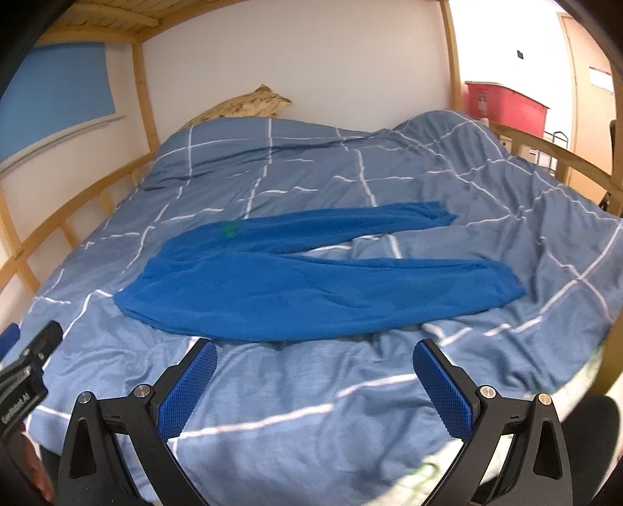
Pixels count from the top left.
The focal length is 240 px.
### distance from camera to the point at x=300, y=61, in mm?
947 mm

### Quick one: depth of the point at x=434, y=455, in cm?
15.2 cm

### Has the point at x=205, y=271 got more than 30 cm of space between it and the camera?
Yes

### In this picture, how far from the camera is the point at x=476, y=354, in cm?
19.6 cm

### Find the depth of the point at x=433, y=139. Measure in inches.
34.3 in

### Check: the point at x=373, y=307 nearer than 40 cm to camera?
Yes

